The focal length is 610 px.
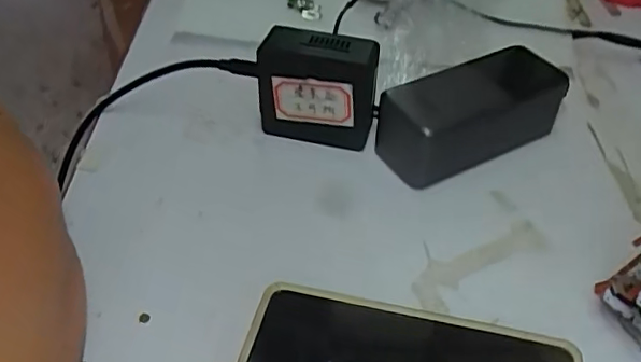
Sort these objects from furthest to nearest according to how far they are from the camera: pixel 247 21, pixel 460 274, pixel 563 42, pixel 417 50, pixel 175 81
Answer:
pixel 247 21 → pixel 563 42 → pixel 417 50 → pixel 175 81 → pixel 460 274

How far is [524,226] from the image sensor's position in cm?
39.4

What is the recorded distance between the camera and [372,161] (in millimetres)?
429

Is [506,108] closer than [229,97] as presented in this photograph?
Yes

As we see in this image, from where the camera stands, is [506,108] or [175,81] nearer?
[506,108]

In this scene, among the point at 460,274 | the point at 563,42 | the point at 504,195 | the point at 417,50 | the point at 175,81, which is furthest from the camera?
the point at 563,42

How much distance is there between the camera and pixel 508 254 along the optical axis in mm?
374

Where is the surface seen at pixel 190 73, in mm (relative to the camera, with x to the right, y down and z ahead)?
(-95, -78, 450)

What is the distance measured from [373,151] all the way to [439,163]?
50mm

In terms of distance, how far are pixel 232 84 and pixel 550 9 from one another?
35.4cm

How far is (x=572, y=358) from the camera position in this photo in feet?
1.011

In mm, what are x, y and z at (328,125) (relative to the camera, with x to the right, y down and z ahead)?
(6, -39, 432)

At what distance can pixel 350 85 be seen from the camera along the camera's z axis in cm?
40.1

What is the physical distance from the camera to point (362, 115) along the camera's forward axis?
1.375 ft

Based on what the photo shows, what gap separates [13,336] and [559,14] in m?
0.575

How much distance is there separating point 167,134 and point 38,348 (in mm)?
229

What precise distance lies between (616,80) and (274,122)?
0.289 metres

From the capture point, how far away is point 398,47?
508 millimetres

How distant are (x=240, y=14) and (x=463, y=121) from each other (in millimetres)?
411

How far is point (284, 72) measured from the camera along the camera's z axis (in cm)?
41.8

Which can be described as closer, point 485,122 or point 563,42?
point 485,122

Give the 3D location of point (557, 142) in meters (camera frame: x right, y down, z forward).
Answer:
(0.174, -0.028, 0.452)

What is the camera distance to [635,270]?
0.344 m
